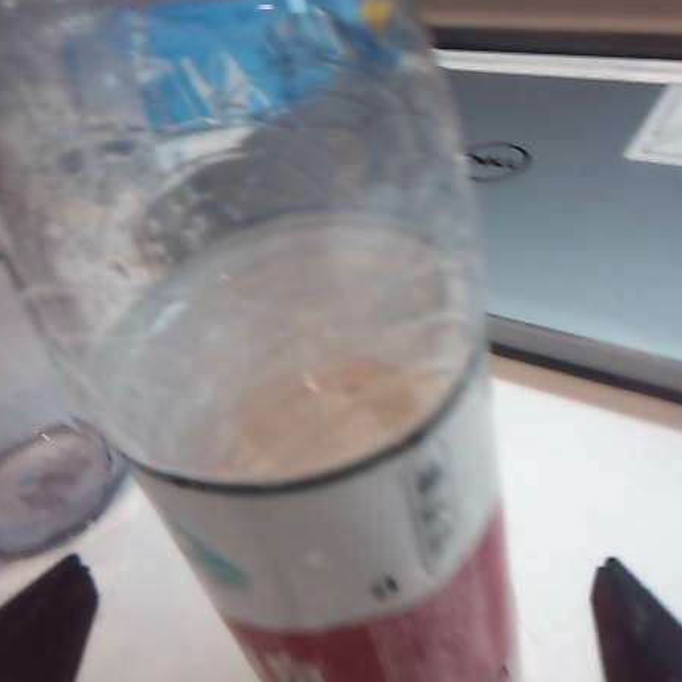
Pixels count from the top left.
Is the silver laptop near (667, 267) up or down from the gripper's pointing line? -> down
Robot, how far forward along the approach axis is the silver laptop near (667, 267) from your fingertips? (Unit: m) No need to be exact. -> 0.19 metres
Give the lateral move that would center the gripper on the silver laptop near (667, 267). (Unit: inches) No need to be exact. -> 4 inches right
